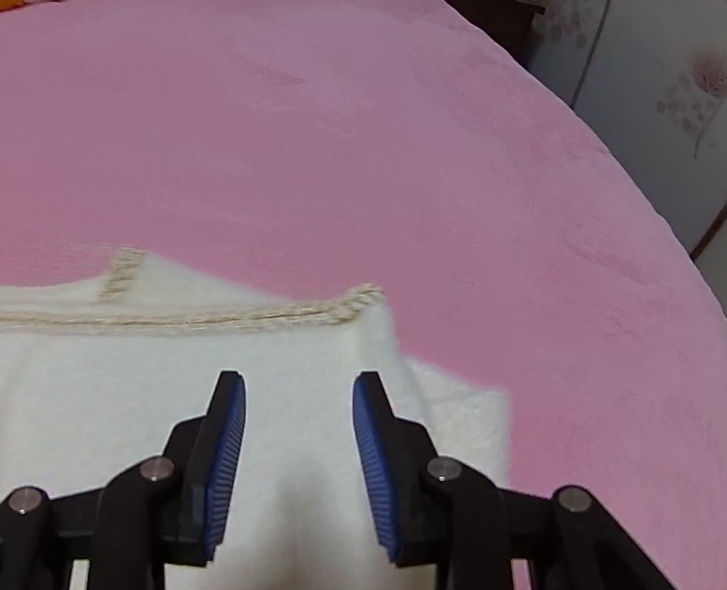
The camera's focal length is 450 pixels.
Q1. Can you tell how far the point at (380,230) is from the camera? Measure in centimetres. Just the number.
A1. 35.3

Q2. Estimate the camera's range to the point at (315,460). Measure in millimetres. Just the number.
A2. 220

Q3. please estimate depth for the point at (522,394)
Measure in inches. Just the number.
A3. 10.8

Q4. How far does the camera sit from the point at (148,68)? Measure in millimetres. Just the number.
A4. 495

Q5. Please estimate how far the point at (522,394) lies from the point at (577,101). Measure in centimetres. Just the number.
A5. 145.0

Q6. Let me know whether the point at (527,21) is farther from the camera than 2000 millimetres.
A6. No.

